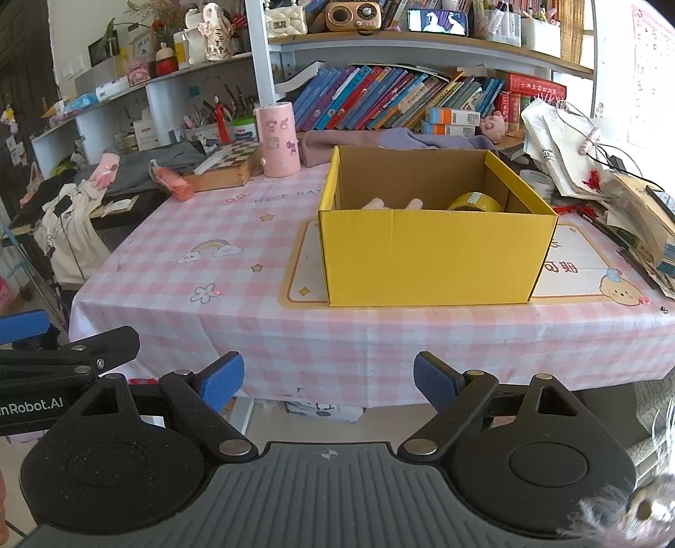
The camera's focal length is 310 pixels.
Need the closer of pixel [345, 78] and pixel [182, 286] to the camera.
pixel [182, 286]
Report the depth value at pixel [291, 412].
39.8 in
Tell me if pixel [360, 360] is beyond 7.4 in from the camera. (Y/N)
Y
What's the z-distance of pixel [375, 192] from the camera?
18.8 in
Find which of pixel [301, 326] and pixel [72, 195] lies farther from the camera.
pixel [72, 195]
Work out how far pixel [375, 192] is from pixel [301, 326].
9.9 in
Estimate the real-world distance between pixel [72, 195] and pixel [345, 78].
34.0 in
